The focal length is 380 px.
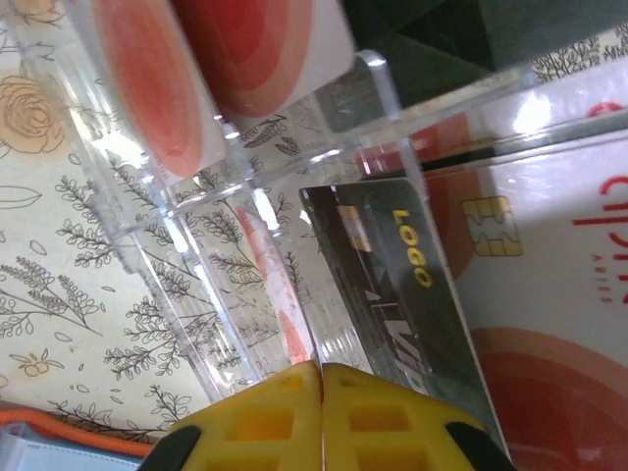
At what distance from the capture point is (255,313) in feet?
0.529

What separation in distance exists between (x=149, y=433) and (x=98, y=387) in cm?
3.0

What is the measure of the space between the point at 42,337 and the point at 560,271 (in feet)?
0.579

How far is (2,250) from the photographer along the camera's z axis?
0.142 metres

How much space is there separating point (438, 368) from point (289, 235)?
7.9cm

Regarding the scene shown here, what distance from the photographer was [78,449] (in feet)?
0.496

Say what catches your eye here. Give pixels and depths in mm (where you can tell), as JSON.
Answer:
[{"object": "clear tray", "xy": [295, 162]}, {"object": "credit card", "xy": [392, 285], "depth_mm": 81}]

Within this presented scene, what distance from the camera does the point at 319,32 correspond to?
6.1 cm

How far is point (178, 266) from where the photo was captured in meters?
0.153

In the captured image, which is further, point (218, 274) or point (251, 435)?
point (218, 274)

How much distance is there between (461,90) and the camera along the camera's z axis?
0.202 ft

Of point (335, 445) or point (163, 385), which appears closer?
point (335, 445)

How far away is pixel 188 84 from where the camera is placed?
7.8cm

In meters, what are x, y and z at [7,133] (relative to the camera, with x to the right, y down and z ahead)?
(-0.111, -0.036, 0.135)

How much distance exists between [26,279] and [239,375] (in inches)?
3.61

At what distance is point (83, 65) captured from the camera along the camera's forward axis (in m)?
0.134

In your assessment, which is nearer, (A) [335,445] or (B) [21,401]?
(A) [335,445]

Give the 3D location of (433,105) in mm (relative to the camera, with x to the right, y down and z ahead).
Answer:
(20, -22, 66)
